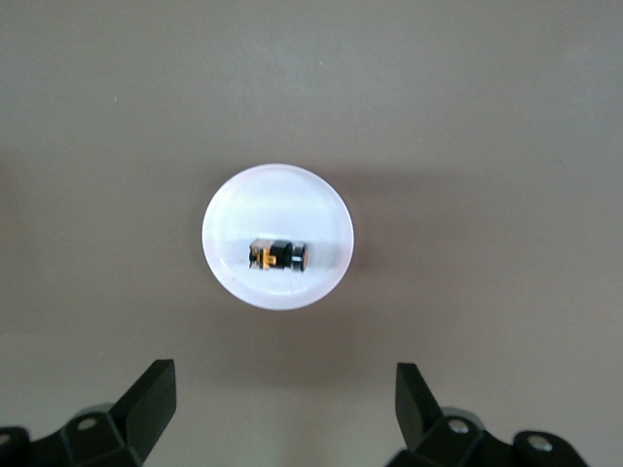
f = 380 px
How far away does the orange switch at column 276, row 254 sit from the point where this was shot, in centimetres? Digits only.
44.5
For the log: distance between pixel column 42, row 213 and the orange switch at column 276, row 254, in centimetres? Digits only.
30.8
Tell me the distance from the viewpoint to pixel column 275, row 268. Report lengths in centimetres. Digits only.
45.3
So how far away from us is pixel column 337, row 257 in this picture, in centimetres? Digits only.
47.9
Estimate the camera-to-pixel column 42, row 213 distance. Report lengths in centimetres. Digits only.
47.5
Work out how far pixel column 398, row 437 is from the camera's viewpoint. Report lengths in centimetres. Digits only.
56.2
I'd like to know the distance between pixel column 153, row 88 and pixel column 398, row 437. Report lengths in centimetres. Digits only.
58.2
